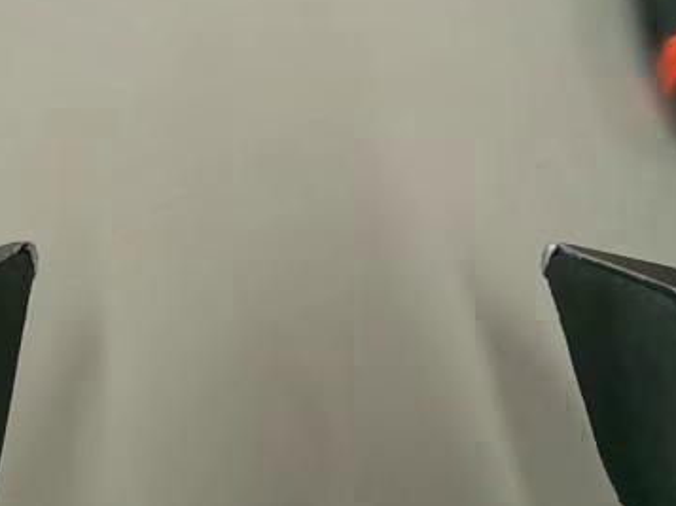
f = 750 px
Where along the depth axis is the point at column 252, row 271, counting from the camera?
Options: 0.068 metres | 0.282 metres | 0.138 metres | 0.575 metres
0.138 metres
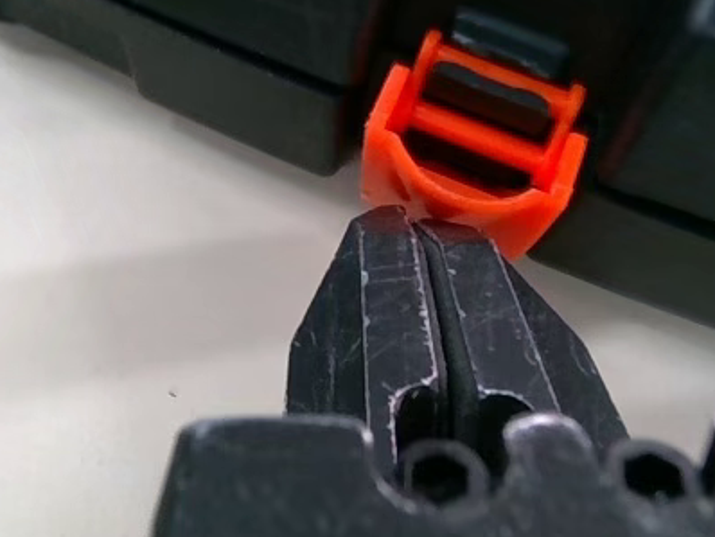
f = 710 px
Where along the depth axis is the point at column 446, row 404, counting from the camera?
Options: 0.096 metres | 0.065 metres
0.065 metres
